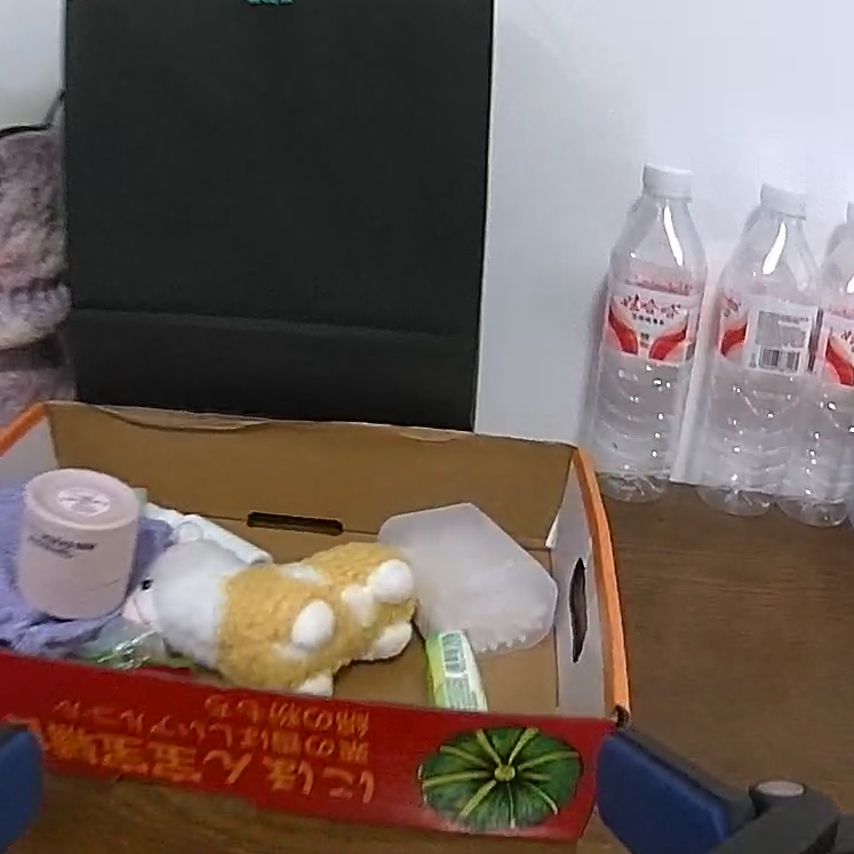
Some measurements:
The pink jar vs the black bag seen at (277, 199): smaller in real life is the pink jar.
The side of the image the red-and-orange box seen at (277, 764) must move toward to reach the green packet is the right.
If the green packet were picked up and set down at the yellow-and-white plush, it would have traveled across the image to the left.
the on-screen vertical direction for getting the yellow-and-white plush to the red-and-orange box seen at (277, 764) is down
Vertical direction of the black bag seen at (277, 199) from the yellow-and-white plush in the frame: up
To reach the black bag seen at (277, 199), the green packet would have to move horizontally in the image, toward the left.
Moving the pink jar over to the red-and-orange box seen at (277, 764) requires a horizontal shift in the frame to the right.
